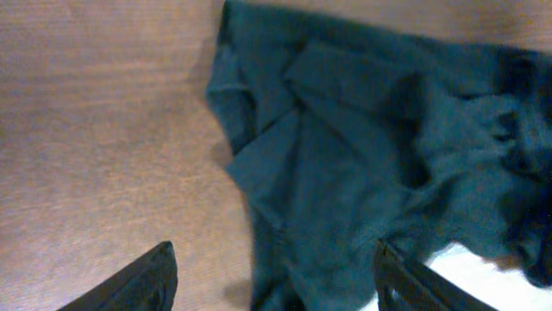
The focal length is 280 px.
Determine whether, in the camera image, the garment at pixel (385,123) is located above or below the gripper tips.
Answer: above
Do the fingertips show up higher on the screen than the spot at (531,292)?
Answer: yes
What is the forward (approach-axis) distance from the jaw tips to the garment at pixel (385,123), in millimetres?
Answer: ~98 mm
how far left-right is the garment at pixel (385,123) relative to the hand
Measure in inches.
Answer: 2.8 in to the right
